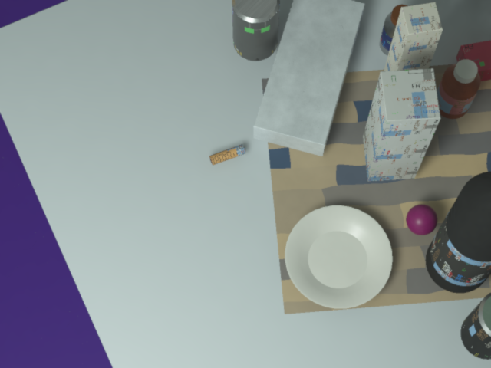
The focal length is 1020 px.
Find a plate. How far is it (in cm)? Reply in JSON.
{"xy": [338, 257], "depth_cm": 138.8}
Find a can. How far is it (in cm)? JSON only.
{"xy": [255, 27], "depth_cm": 139.9}
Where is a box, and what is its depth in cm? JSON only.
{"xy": [308, 74], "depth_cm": 144.1}
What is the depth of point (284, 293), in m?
1.375
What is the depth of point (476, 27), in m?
1.515
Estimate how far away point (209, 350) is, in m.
1.349
